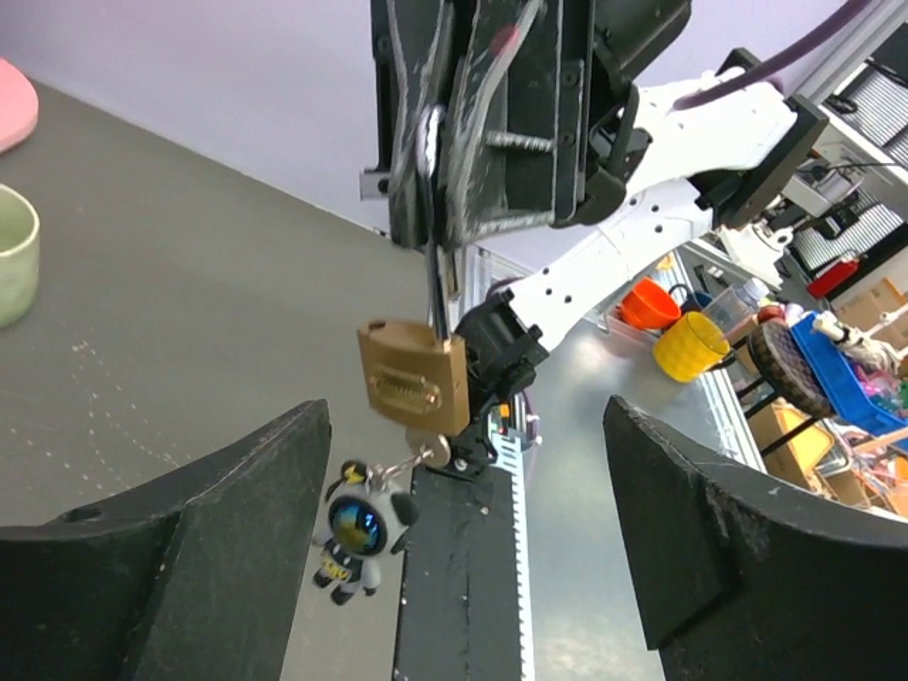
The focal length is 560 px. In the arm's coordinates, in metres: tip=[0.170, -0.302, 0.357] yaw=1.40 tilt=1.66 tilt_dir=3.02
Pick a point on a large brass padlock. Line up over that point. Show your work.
Large brass padlock: at (414, 372)
Going straight down, the gripper lands at: (464, 412)
Gap right in the image ≈ -0.017 m
Gap up in the image ≈ 0.003 m
Image right, in the arm's axes = (cos(yaw), sin(yaw)) = (cos(1.40), sin(1.40)) = (0.170, 0.985)
Image up, in the arm's axes = (-sin(yaw), cos(yaw)) = (-0.985, 0.170)
Move = gap right × image right + gap up × image up = -0.017 × (0.170, 0.985) + 0.003 × (-0.985, 0.170) = (-0.006, -0.016) m
New position = tip + move = (0.170, -0.302) + (-0.006, -0.016) = (0.164, -0.318) m
Distance to move = √((-0.006)² + (-0.016)²) = 0.017 m
Lined up before the move (within 0.02 m)? 0.017 < 0.02, so yes
